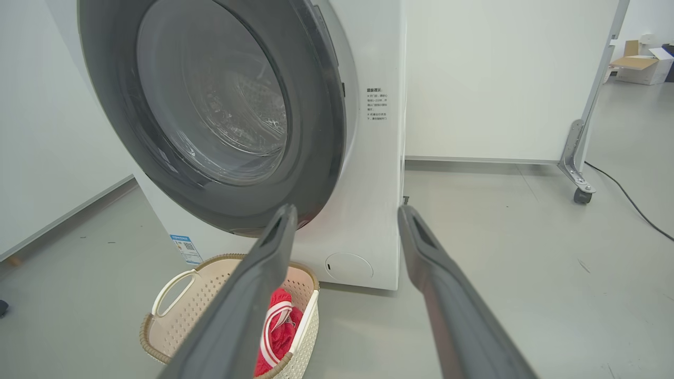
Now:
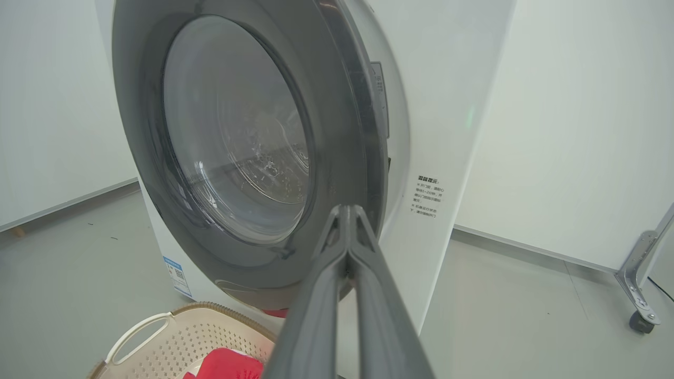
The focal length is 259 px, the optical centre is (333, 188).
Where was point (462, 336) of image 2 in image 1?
[441, 238]
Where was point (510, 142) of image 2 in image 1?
[449, 69]
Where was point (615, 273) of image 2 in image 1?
[557, 164]
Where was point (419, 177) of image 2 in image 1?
[367, 89]
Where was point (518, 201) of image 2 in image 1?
[467, 121]
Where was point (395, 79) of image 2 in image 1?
[332, 15]
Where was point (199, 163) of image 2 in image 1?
[180, 131]
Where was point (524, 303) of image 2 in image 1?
[487, 204]
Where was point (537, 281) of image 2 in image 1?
[496, 185]
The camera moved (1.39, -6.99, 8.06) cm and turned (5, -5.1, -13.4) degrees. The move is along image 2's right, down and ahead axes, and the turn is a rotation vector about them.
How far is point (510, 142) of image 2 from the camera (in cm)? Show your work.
Match in image 1: (449, 69)
Lens distortion: small
With the camera's turn undone = (449, 69) rotated by (-5, 5.1, 13.4) degrees = (496, 123)
Parallax in y = 123 − 142 = -19 px
Pixels from centre = 123 − 188 = -65 px
Depth = (focal length × move down − pixels from centre × move ahead) / parallax = (259 × (-6.99) − (-65) × 8.06) / (-19) = (-1810.41 − (-523.9)) / (-19) = -1286.51 / (-19) = 67.7 cm
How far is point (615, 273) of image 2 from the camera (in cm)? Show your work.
Match in image 1: (557, 164)
Lens distortion: too large to triangulate
Estimated depth ≈ 69.8 cm
